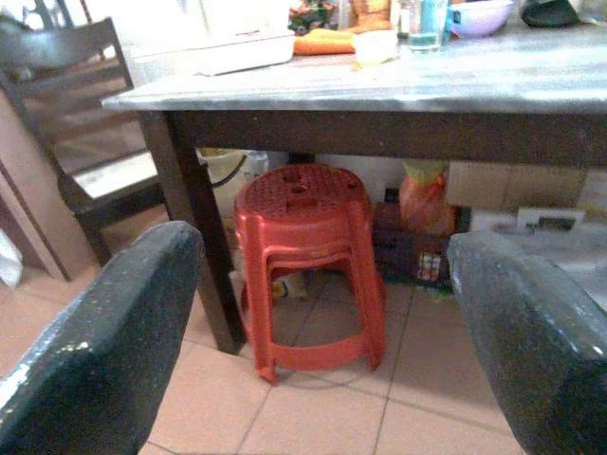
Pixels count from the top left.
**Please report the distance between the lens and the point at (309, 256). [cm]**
76.4 cm

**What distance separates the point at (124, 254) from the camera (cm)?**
7.6 cm

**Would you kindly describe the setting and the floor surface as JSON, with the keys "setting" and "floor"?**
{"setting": "indoor room with a table", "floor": "pale pinkish tiles"}

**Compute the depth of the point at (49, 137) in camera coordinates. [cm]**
118.9 cm

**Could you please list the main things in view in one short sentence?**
There is a table with containers and other items on it, a red plastic stool, a wooden chair, and boxes and bags under the table.

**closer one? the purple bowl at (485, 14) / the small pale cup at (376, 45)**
the small pale cup

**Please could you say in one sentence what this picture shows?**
The picture shows a gripper's two dark fingers in front of a red plastic stool, which is tucked by a table with various items on top and stored underneath.

